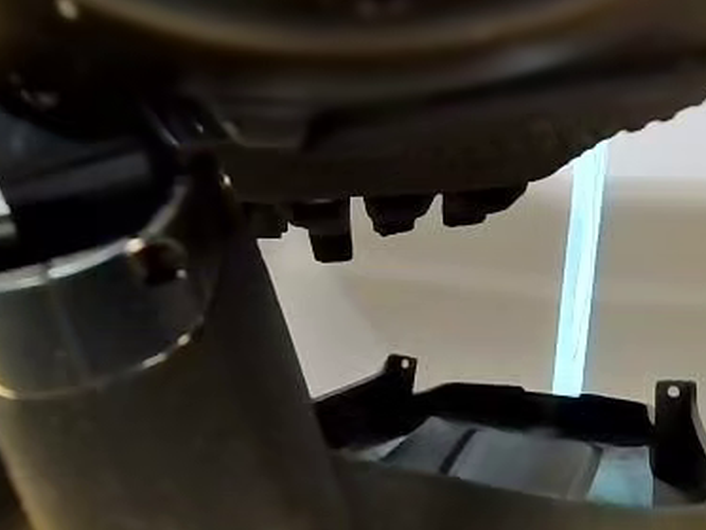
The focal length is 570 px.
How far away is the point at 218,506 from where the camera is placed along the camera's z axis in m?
0.058

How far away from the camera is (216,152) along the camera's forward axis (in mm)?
63

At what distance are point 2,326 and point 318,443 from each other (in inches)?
1.40

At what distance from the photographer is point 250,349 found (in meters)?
0.060

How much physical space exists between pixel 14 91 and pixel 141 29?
0.016m

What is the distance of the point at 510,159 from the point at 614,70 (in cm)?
1.5

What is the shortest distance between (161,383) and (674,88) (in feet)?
0.190

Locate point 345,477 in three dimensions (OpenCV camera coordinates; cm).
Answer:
(-0.2, 6.1, 15.9)

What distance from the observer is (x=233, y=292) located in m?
0.059

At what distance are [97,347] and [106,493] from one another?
0.64 inches

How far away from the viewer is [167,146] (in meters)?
0.058

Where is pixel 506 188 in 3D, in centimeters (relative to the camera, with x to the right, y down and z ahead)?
(2.1, -1.1, 8.4)

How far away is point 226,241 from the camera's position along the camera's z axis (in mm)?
60

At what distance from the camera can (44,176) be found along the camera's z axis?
0.188 ft

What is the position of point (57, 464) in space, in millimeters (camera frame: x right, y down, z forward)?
(-30, 20, 55)

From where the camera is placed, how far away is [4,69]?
0.055 metres

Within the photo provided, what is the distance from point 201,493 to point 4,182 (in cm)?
3.7

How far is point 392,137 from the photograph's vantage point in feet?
0.205
